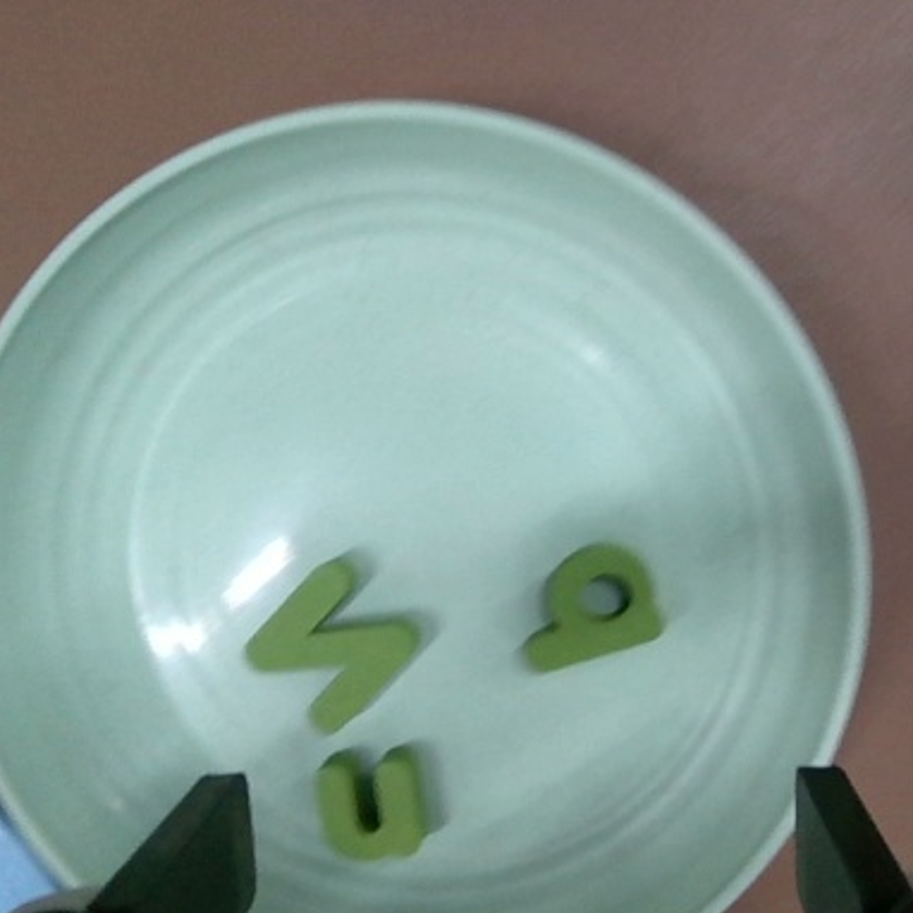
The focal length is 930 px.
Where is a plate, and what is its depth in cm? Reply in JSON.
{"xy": [374, 364], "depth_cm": 21.4}
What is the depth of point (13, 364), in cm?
19.6
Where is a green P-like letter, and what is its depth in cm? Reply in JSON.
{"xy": [601, 608], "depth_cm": 21.3}
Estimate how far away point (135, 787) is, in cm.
21.2
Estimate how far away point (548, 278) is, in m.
0.208
